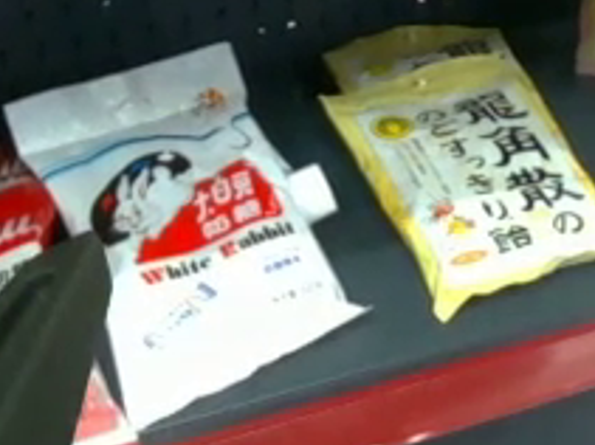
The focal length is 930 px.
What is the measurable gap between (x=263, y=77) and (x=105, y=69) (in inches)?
4.21

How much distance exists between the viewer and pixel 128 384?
0.476m

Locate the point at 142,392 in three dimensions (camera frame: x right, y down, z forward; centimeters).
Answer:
(-7.7, 8.8, 47.4)

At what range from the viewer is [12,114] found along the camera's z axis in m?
0.554

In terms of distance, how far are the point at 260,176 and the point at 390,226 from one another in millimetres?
83

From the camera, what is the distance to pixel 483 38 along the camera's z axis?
0.679m

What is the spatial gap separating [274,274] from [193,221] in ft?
0.185

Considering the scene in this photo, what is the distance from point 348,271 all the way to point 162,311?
4.31 inches

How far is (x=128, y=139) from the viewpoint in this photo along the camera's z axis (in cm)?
56.0

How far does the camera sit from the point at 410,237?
533 mm

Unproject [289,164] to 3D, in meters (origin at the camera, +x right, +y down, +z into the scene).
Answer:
(-0.004, -0.035, 0.600)

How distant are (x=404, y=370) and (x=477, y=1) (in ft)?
1.080

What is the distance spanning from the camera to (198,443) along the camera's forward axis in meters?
0.470

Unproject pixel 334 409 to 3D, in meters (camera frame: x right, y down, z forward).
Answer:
(0.020, 0.099, 0.480)

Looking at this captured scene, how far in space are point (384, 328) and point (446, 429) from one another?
0.067 metres

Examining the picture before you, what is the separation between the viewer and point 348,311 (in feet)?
1.647

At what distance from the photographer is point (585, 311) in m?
0.507

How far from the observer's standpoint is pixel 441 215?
53.0cm
